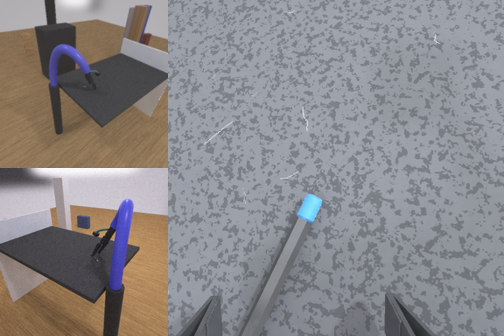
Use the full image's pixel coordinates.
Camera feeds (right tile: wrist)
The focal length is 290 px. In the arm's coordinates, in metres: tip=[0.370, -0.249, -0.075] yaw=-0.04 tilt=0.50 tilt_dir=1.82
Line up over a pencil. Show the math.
Pencil: at (281, 267)
Where the gripper would land: (307, 308)
Gap right in the picture ≈ -0.011 m
Gap up in the picture ≈ 0.018 m
Picture right, in the arm's axes = (cos(yaw), sin(yaw)) = (cos(-0.04), sin(-0.04)) = (0.999, -0.040)
Picture up, in the arm's axes = (-sin(yaw), cos(yaw)) = (0.040, 0.999)
Move = gap right · picture right + gap up · picture up = -0.011 · (0.999, -0.040) + 0.018 · (0.040, 0.999) = (-0.010, 0.018) m
New position = tip + move = (0.370, -0.249) + (-0.010, 0.018) = (0.360, -0.231) m
Distance to move = √((-0.010)² + 0.018²) = 0.021 m
Lined up to begin with (within 0.02 m)? 0.021 ≥ 0.02, so no
